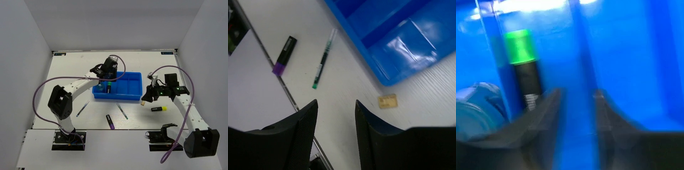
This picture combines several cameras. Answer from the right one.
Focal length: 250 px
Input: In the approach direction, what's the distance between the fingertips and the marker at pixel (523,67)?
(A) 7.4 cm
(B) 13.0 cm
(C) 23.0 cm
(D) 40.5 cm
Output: A
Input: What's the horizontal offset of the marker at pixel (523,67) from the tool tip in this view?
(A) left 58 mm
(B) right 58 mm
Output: A
